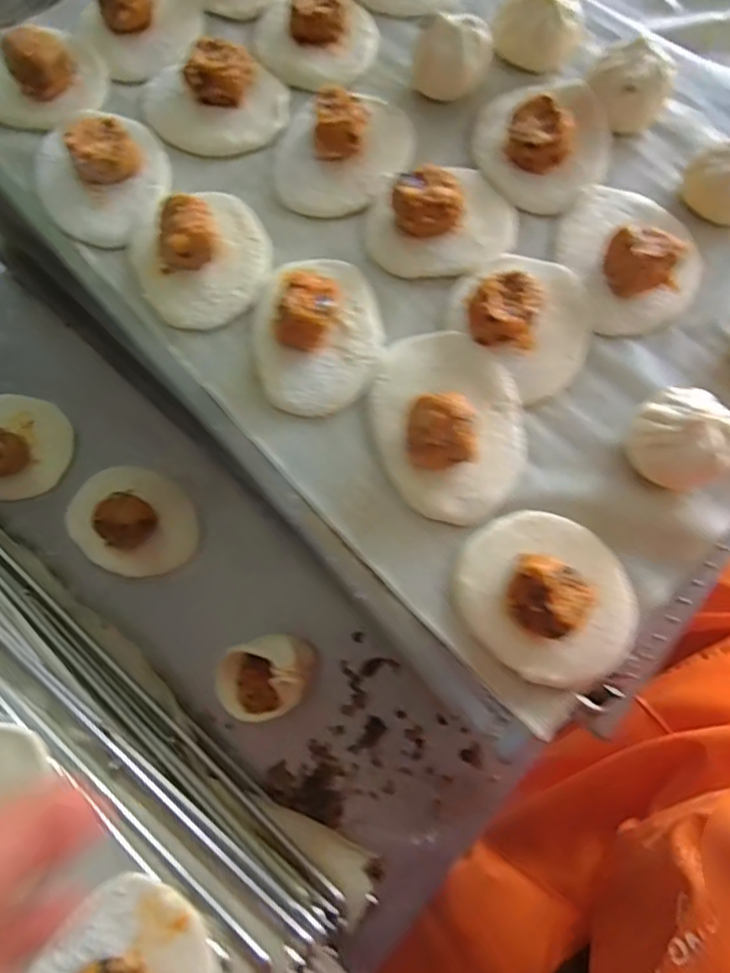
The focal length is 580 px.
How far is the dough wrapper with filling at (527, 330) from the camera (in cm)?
34.5
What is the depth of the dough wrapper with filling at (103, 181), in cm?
37.5
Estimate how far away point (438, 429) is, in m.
0.307
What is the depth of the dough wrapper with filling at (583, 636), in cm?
29.4
